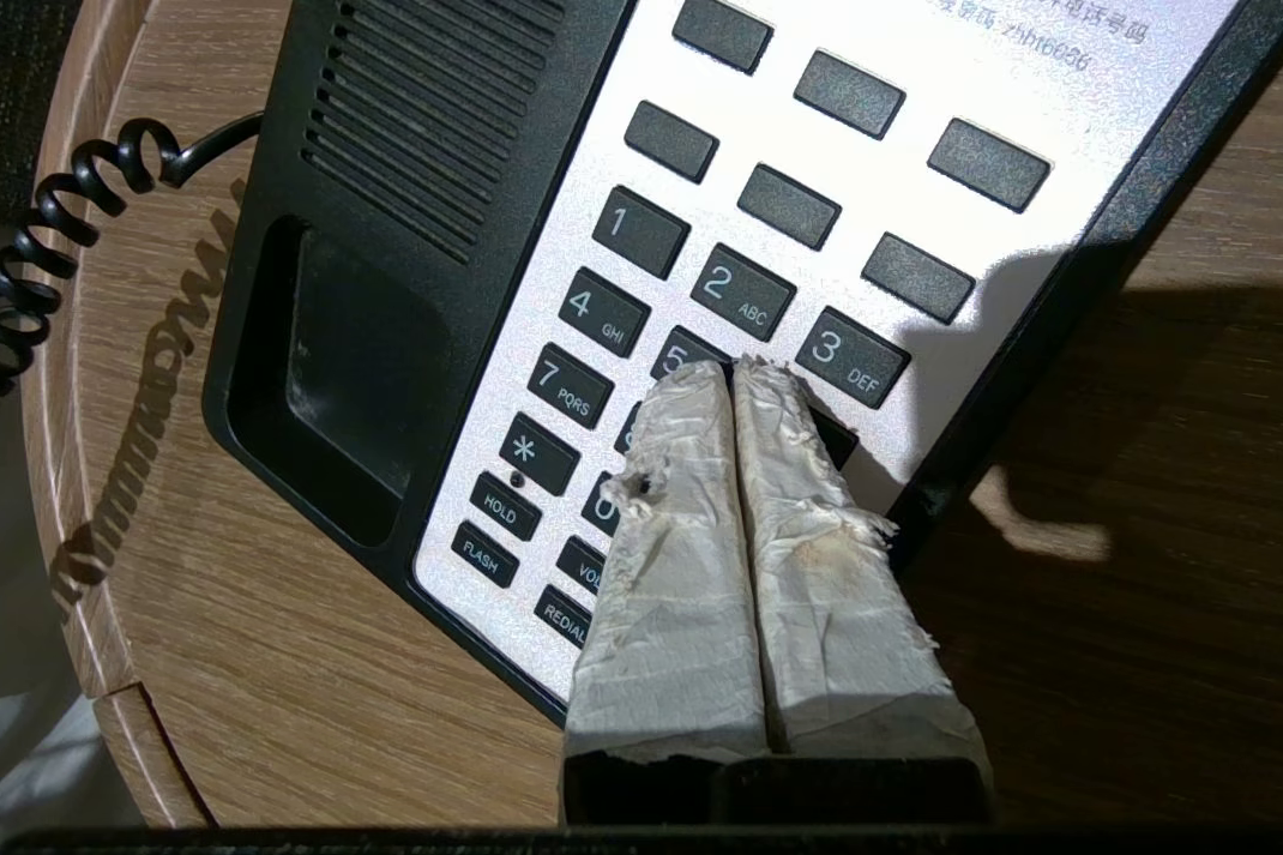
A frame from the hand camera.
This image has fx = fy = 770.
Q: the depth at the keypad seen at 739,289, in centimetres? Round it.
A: Around 12 cm
